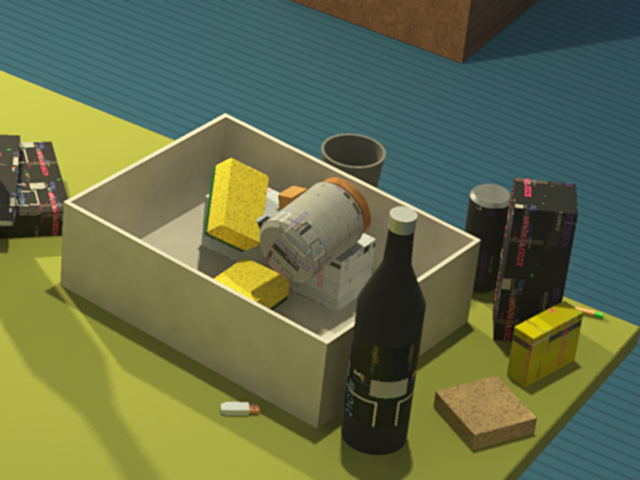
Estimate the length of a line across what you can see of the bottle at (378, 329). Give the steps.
Real size ≈ 7.4 cm
Edges: (354, 326), (421, 335)
Size in the image = √((421 - 354)² + (335 - 326)²) = 68 px
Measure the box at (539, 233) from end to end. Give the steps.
Real size ≈ 17.2 cm
Edges: (525, 320), (548, 181)
Size in the image = √((548 - 525)² + (320 - 181)²) = 141 px
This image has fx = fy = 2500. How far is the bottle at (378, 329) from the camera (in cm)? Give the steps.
Distance = focal length × real size / size in the image = 2500 × 7.4 / 68 = 272.1 cm
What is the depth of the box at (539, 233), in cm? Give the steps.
Distance = focal length × real size / size in the image = 2500 × 17.2 / 141 = 305.0 cm
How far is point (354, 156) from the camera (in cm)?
319.1
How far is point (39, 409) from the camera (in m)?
2.83
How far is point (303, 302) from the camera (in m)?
3.05
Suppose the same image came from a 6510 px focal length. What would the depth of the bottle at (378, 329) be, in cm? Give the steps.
Distance = focal length × real size / size in the image = 6510 × 7.4 / 68 = 708.4 cm
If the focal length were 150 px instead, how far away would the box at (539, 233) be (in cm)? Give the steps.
Distance = focal length × real size / size in the image = 150 × 17.2 / 141 = 18.3 cm
